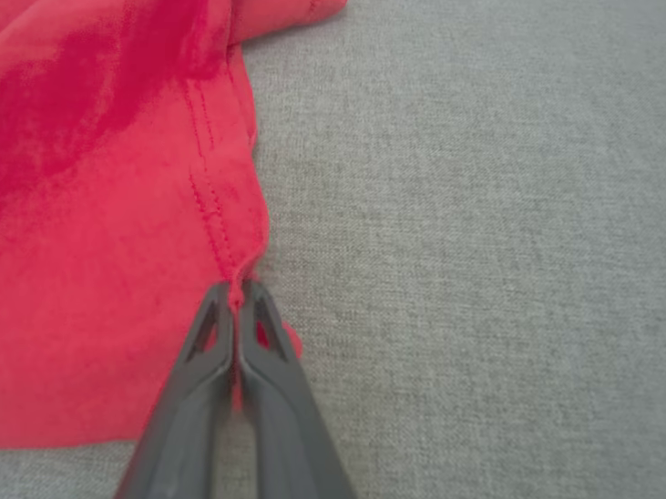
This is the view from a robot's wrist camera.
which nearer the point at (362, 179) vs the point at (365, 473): point at (365, 473)
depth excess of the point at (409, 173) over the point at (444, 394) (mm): 40
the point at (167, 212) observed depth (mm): 130
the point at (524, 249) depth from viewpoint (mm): 138
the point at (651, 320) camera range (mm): 130
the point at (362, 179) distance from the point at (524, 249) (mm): 52
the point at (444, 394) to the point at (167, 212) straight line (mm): 92
